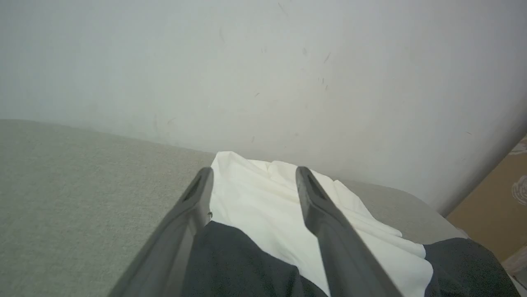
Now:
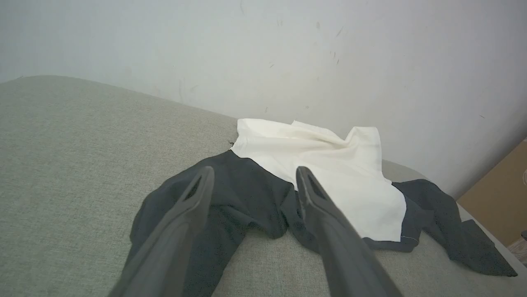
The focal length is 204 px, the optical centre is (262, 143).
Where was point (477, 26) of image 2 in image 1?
[461, 47]
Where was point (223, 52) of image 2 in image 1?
[201, 81]
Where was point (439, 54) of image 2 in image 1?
[426, 76]
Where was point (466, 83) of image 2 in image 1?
[452, 103]
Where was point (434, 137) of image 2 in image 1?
[424, 157]
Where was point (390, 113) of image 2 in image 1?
[380, 136]
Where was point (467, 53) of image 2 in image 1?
[453, 73]
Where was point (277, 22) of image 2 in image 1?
[260, 49]
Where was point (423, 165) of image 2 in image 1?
[414, 184]
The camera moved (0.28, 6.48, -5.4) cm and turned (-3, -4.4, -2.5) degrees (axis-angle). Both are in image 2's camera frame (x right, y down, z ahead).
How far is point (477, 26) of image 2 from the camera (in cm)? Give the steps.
In image 1: (461, 47)
Lens distortion: too large to triangulate
Estimated depth ~ 55.9 cm
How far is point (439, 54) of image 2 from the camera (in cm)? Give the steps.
In image 1: (426, 76)
Lens distortion: too large to triangulate
Estimated depth ~ 59.5 cm
